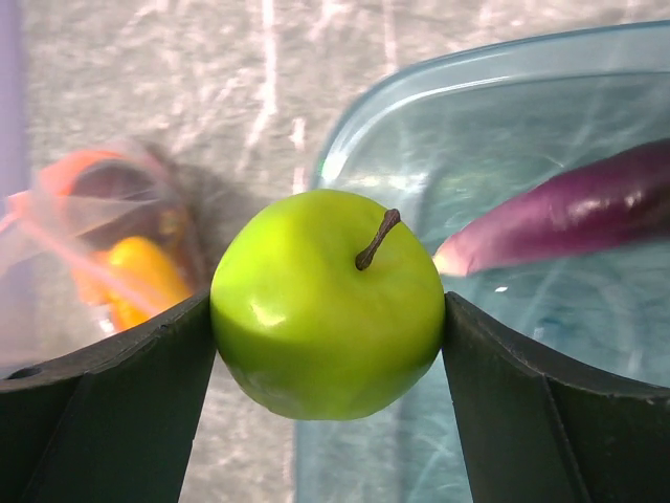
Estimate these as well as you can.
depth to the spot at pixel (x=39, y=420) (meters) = 0.062
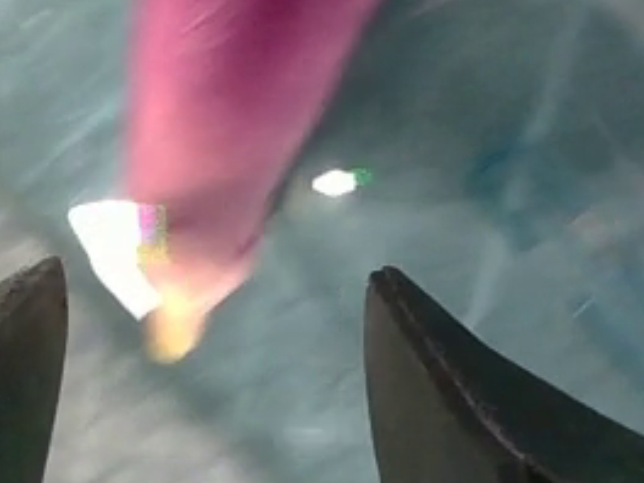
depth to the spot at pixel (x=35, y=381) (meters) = 0.130
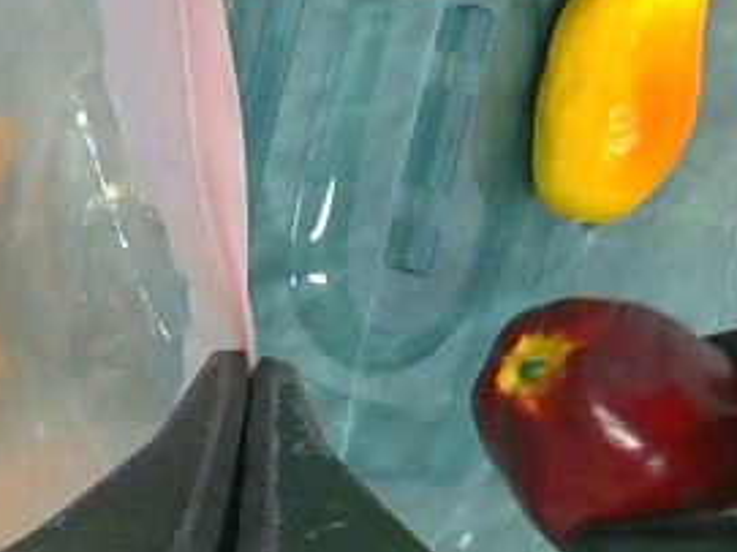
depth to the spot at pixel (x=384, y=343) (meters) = 0.420
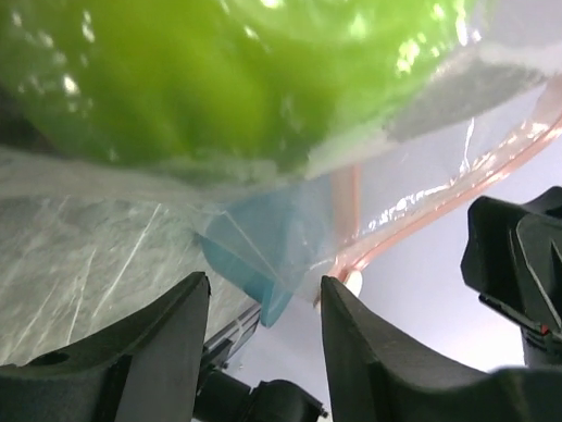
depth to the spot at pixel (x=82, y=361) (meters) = 0.071
